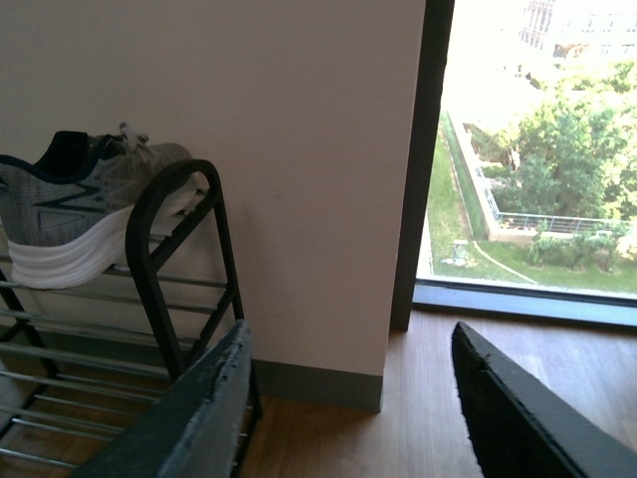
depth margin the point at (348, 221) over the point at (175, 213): 0.111 m
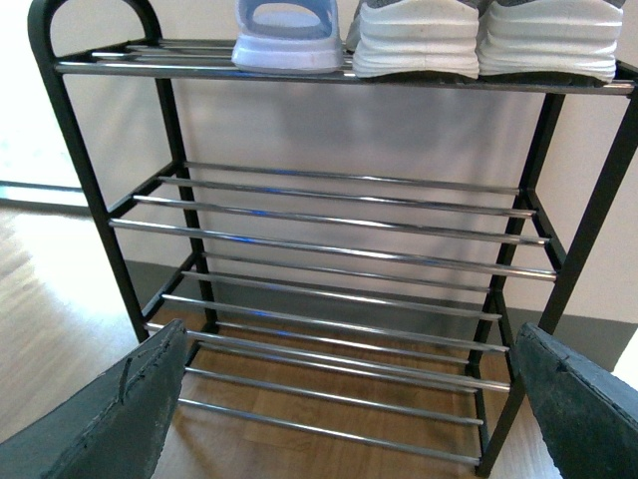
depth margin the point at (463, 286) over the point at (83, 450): 0.593 m
